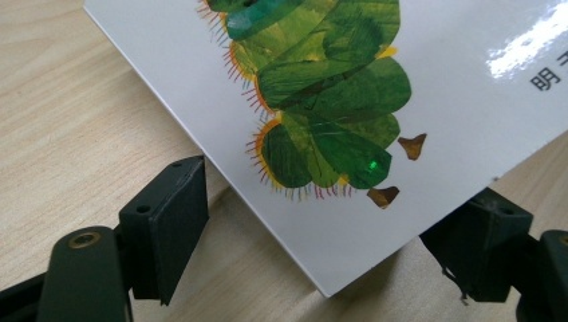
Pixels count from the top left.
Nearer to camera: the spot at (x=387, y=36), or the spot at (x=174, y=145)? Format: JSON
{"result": "spot at (x=387, y=36)"}
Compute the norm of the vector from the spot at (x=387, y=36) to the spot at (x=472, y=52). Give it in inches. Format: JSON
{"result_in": 0.7}
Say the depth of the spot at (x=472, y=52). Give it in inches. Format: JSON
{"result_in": 2.6}
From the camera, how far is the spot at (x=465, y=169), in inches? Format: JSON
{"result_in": 2.6}
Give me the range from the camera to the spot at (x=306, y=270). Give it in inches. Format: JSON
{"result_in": 3.0}
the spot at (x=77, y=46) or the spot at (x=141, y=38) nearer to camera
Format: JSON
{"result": "spot at (x=141, y=38)"}
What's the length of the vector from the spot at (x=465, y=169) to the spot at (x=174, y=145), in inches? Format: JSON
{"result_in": 3.9}
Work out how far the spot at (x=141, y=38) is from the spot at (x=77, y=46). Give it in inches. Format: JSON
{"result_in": 2.6}
